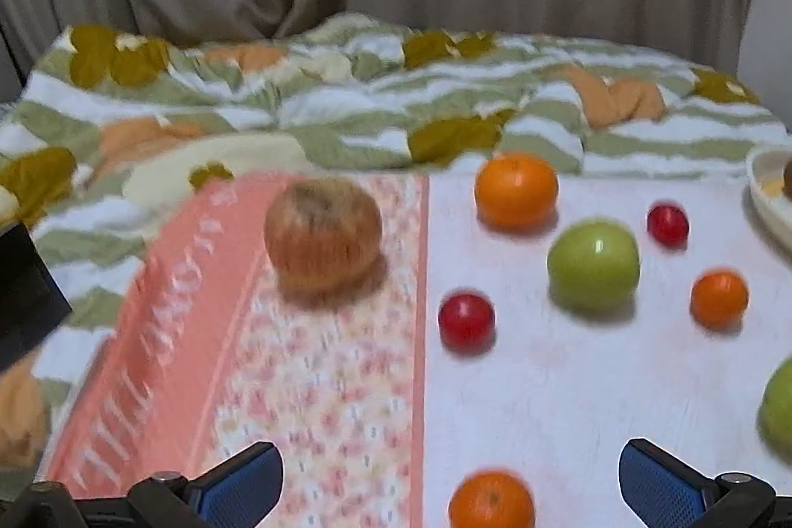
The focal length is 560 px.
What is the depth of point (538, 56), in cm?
109.9
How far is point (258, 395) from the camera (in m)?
0.28
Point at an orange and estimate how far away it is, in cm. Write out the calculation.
Pixel: (492, 516)
Edge pixels: (448, 517), (535, 517)
Apparent span = 535 - 448 = 87 px
Real span ≈ 3.5 cm
Distance from the camera = focal length * real span / apparent span = 560 * 3.5 / 87 = 22.5 cm
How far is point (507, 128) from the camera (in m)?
0.80
